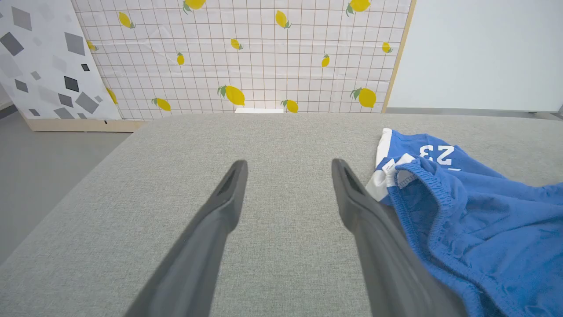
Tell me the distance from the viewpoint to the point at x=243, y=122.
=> 42.8 cm
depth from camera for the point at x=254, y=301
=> 17.9 cm
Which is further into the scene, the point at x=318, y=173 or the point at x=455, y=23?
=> the point at x=455, y=23
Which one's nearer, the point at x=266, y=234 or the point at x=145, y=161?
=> the point at x=266, y=234
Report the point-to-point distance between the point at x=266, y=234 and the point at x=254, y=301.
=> 6.2 cm
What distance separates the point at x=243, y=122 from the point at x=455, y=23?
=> 111.5 cm
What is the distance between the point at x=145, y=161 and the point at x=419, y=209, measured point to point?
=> 37.2 cm
